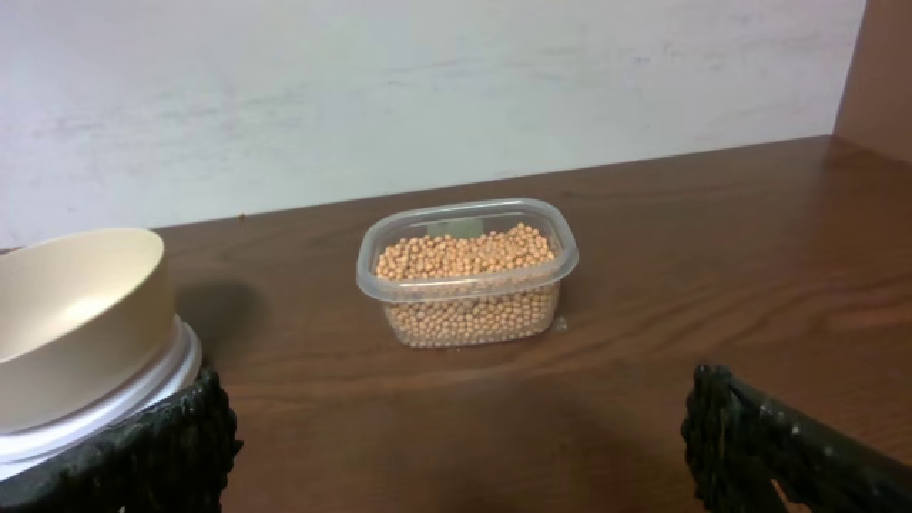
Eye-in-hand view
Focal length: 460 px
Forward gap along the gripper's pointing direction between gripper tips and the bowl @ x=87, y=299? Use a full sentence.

Along the gripper's pointing direction, the bowl @ x=87, y=299 lies ahead of the fingertips by 9.9 inches.

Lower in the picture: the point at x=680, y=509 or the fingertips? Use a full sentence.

The point at x=680, y=509 is lower in the picture.

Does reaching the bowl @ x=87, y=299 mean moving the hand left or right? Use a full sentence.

To center on the bowl @ x=87, y=299, the arm must translate left.

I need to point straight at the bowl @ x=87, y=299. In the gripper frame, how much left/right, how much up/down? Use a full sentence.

The in-plane displacement from the gripper axis to the bowl @ x=87, y=299 amounts to 11.8 inches left and 4.6 inches down.

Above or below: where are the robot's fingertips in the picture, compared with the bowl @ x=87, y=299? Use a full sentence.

The robot's fingertips appear below the bowl @ x=87, y=299 in the picture.

